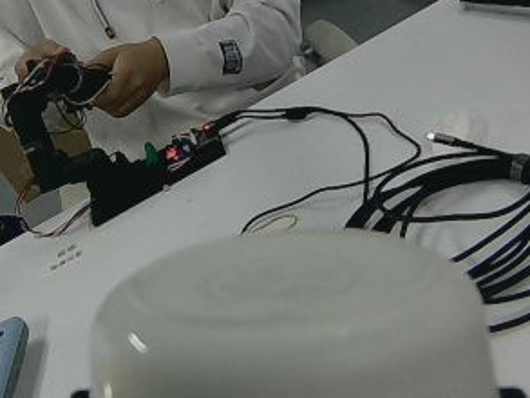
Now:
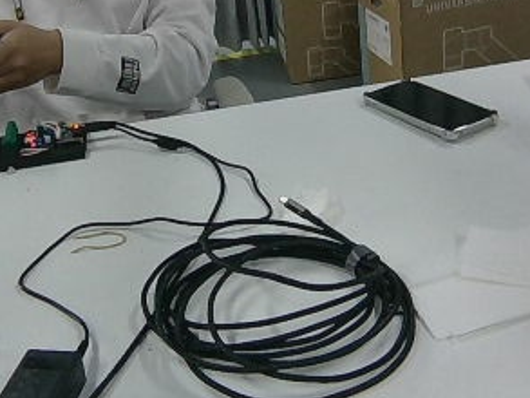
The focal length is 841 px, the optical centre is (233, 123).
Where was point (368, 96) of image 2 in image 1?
[464, 1]
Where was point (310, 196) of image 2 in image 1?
[450, 121]
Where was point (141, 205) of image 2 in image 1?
[297, 181]
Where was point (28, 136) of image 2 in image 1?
[168, 152]
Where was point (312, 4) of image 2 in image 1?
out of view
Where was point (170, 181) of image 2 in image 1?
[314, 150]
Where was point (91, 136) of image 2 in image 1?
[223, 131]
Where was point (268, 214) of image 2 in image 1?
[418, 151]
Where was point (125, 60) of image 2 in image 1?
[223, 44]
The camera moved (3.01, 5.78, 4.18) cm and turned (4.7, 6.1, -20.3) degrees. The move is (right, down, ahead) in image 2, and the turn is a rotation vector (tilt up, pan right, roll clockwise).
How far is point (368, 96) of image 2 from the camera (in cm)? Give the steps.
In image 1: (464, 1)
Lens distortion: small
Corrected for the turn = (464, 1) rotated by (-4.7, -6.1, 20.3) degrees = (386, 141)
Shift in y = 141 - 96 = 45 px
Pixels from centre = 141 - 123 = 18 px
Depth = (focal length · move down - pixels from centre · move ahead) / shift = (841 · 5.78 - 18 · 4.18) / 45 = (4860.98 - 75.24) / 45 = 4785.74 / 45 = 106.3 cm
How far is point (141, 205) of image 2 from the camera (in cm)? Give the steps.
In image 1: (297, 181)
Lens distortion: small
Corrected for the turn = (297, 181) rotated by (-4.7, -6.1, 20.3) degrees = (173, 252)
Shift in y = 252 - 205 = 47 px
Pixels from centre = 252 - 123 = 129 px
Depth = (focal length · move down - pixels from centre · move ahead) / shift = (841 · 5.78 - 129 · 4.18) / 47 = (4860.98 - 539.22) / 47 = 4321.76 / 47 = 92.0 cm
